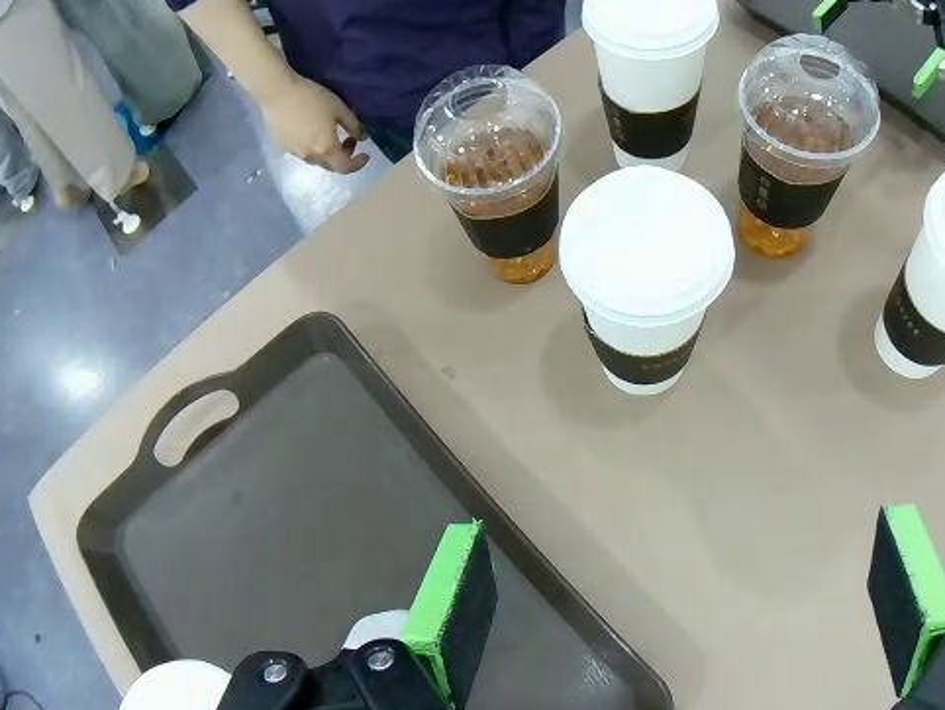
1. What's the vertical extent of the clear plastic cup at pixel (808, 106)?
It's 17.1 cm tall.
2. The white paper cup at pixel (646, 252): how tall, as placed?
I'd say 16.9 cm.
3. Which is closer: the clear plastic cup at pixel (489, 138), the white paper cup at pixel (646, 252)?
It's the white paper cup.
